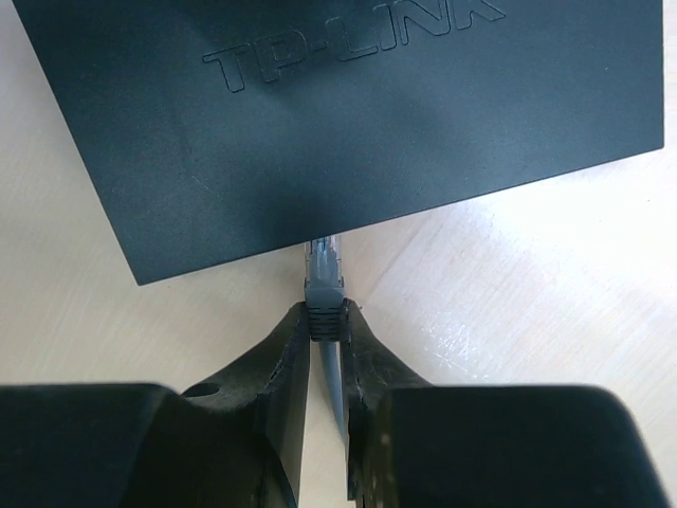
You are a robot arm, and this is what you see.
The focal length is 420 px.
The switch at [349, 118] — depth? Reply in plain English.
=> The depth is 4.4 inches.
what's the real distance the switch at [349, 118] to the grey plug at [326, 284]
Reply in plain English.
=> The distance is about 2.2 inches.
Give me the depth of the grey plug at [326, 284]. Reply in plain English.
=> I'd say 5.5 inches.
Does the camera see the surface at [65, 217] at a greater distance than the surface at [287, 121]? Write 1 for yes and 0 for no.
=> 1
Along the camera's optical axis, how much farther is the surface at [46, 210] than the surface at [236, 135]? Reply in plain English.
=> The surface at [46, 210] is farther by 1.3 inches.
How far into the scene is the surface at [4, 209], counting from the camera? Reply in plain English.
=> 5.6 inches or so.
